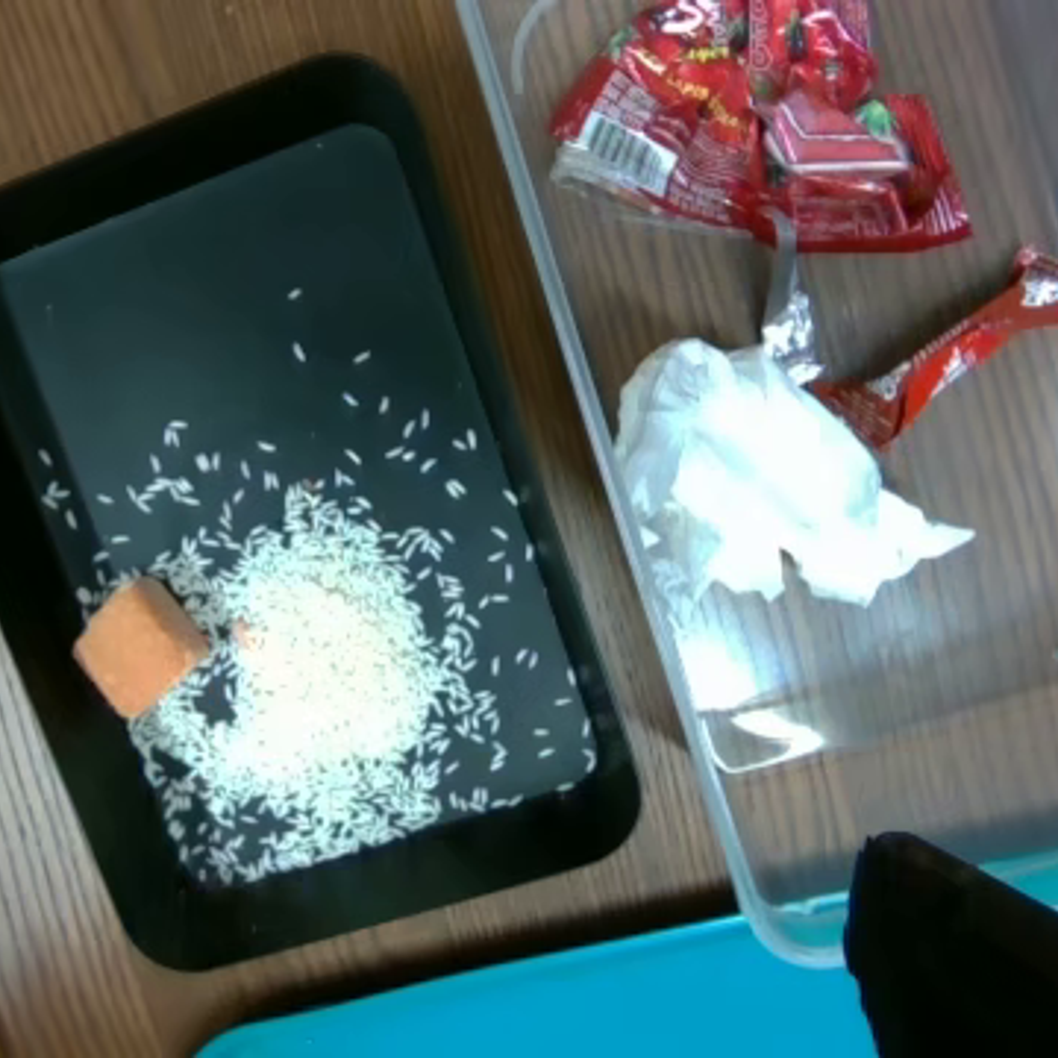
From this view, does the black tray seen at (48, 377) appear narrower than 34 centimetres? (Y/N) Answer: Y
Look at the red wrapper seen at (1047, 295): is the black tray seen at (48, 377) to its left or its right in the photo? Answer: left
